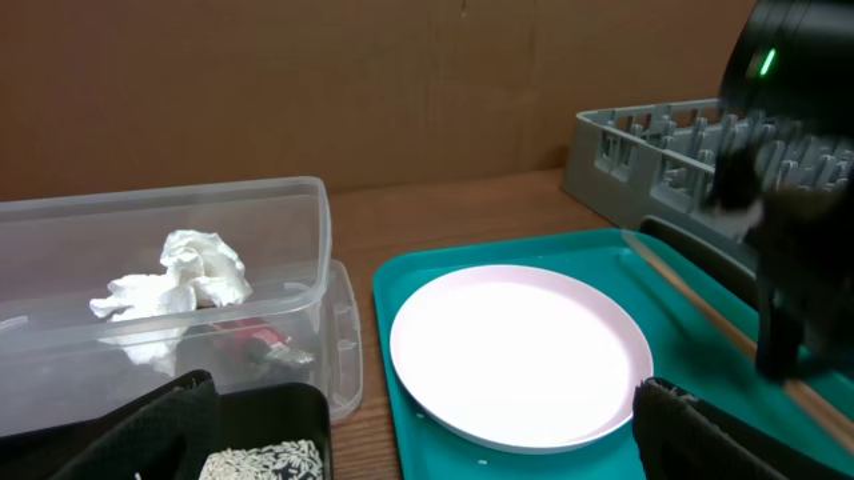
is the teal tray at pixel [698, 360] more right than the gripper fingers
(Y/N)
Y
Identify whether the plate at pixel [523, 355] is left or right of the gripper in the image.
Right, no doubt.
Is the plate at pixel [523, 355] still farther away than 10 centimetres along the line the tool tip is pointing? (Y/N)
Y
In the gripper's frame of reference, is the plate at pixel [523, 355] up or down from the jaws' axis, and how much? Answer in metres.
For the arm to point straight at the plate at pixel [523, 355], its up/down shift in the tool frame is 0.150 metres down.
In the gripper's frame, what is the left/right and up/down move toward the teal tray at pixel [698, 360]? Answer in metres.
Go 0.204 metres to the right and 0.151 metres down.
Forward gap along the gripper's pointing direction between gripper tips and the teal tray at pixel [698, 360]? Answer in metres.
Something like 0.182 metres.
